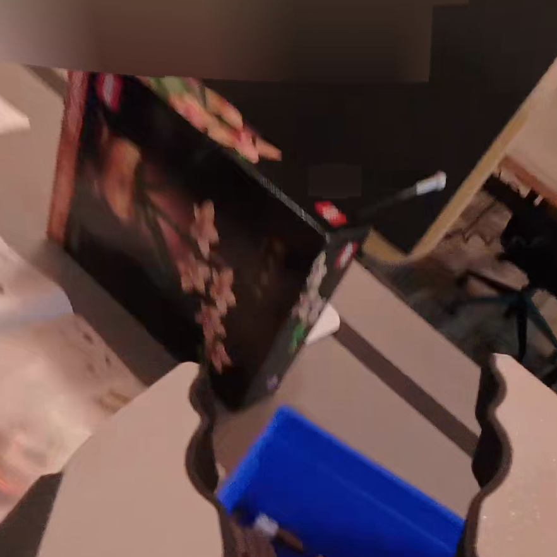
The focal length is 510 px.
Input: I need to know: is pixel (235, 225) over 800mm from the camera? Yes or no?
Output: No.
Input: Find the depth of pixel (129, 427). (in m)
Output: 0.10m.
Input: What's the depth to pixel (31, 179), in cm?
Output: 62cm.
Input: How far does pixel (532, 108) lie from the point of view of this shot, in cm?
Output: 41cm.
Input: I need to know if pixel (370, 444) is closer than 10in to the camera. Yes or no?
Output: No.
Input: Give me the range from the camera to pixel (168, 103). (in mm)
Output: 415mm.
